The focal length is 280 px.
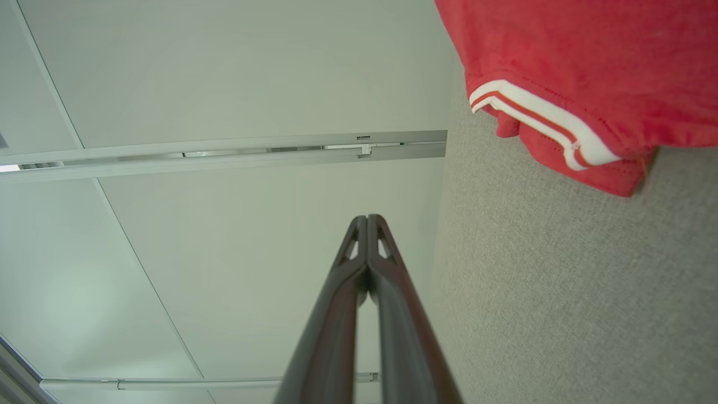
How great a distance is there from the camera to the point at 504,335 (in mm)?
225

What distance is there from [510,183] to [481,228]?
2.38 inches

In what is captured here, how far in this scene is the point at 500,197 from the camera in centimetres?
21.4

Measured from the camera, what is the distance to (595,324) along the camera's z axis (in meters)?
0.140

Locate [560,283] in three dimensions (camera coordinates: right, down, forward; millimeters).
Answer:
(120, 49, 162)

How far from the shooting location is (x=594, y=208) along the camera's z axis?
5.29 inches

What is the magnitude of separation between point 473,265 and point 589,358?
12.8 centimetres

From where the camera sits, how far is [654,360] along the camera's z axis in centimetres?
11.2

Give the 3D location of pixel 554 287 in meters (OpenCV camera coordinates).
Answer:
(0.120, 0.053, 0.167)

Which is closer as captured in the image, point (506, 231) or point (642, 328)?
point (642, 328)

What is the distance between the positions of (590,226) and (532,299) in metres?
0.074

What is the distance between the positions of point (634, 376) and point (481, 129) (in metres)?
0.183

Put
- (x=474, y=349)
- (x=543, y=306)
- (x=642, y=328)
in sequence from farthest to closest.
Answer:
(x=474, y=349) → (x=543, y=306) → (x=642, y=328)

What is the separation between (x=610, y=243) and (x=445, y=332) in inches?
12.46

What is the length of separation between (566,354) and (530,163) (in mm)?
119

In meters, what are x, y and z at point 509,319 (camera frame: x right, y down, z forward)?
(0.120, 0.094, 0.216)

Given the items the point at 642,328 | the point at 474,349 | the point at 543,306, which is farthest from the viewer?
the point at 474,349

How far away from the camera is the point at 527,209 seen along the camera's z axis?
185 millimetres

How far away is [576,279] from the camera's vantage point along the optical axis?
150mm

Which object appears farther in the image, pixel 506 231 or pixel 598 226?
pixel 506 231

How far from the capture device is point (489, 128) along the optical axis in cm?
22.2

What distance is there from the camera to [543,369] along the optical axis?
0.598 ft

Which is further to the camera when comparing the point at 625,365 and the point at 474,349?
the point at 474,349
